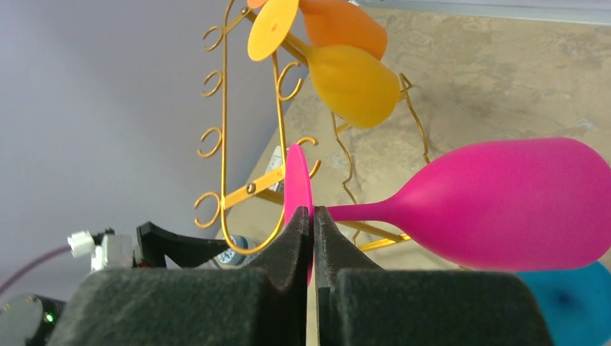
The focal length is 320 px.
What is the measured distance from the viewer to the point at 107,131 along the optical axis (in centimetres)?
61.4

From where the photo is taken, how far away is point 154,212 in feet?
2.406

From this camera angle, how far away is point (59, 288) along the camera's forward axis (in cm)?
67.3

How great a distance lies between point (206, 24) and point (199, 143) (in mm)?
248

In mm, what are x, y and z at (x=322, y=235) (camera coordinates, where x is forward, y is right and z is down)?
(104, 6, 20)

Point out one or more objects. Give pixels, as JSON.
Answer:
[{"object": "magenta wine glass", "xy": [506, 203]}]

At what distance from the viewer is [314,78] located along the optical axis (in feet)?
1.166

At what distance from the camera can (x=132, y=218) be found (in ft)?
2.320

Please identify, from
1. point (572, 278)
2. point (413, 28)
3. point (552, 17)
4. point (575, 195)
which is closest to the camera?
point (575, 195)

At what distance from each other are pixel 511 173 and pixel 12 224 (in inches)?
29.88

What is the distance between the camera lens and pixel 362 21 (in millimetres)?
398

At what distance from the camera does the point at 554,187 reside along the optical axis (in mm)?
154

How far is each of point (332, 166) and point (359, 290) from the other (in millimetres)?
624

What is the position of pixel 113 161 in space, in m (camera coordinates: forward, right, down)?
(0.640, -0.377, -0.023)

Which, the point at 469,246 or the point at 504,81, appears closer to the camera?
the point at 469,246

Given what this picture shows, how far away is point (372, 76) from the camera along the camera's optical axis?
0.361 metres

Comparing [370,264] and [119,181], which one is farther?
[119,181]

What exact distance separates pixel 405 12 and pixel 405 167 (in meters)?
0.341
